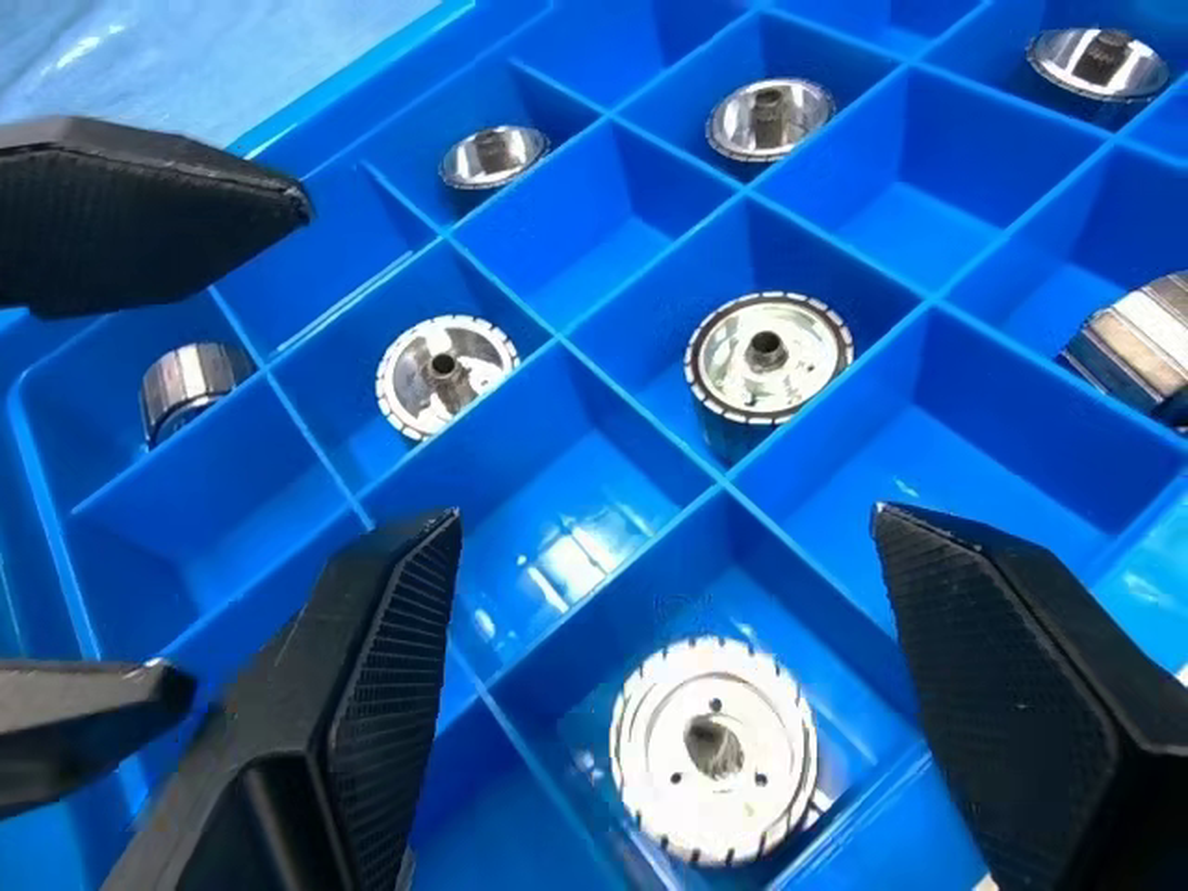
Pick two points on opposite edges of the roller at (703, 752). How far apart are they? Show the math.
Actual size: about 4.2 cm
Edges: (612, 759), (816, 745)
Size in pixels = sqrt((816 - 612)^2 + (759 - 745)^2) = 204 px
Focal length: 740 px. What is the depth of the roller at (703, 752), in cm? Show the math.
Distance = focal length * actual size / size in pixels = 740 * 4.2 / 204 = 15.2 cm
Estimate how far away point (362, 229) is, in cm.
24.9
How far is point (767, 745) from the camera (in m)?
0.150
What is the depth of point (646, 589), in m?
0.167
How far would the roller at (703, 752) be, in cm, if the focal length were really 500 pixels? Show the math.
Distance = focal length * actual size / size in pixels = 500 * 4.2 / 204 = 10.3 cm
